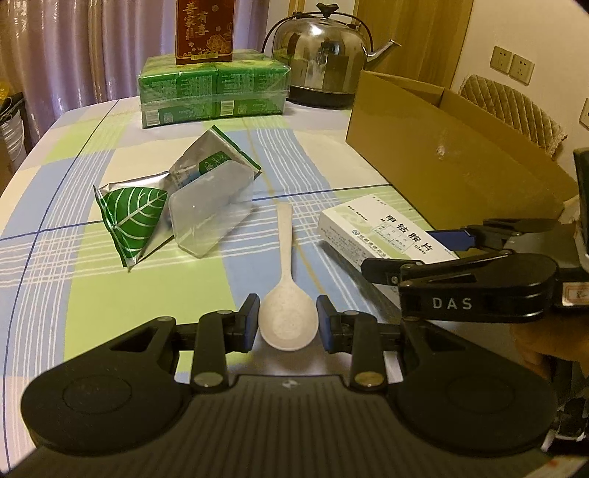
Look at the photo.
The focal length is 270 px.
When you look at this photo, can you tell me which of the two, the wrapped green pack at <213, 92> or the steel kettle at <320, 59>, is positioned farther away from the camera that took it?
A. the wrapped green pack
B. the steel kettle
B
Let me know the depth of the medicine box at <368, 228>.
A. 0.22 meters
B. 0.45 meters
A
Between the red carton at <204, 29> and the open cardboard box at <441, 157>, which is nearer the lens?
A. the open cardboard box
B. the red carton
A
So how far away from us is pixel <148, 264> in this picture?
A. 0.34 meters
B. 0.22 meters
B
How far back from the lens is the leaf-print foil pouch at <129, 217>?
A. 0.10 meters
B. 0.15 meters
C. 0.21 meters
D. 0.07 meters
C
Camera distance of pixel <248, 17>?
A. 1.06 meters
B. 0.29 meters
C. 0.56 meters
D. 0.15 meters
A
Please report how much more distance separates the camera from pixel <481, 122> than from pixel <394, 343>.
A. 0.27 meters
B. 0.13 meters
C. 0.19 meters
A
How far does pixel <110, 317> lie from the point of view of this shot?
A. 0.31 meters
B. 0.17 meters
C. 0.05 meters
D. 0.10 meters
B
